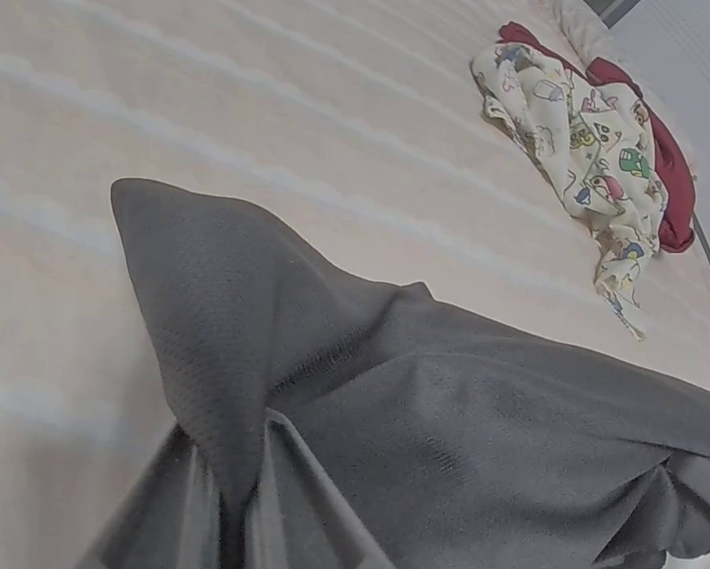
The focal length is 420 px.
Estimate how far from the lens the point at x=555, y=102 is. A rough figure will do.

Approx. 18 in.

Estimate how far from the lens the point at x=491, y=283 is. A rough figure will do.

Approx. 13 in.

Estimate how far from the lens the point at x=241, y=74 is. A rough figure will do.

Approx. 10 in.

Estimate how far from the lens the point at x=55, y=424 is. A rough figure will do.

Approx. 5 in.

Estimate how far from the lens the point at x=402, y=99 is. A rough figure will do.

Approx. 14 in.

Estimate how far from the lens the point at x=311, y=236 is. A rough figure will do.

Approx. 9 in.

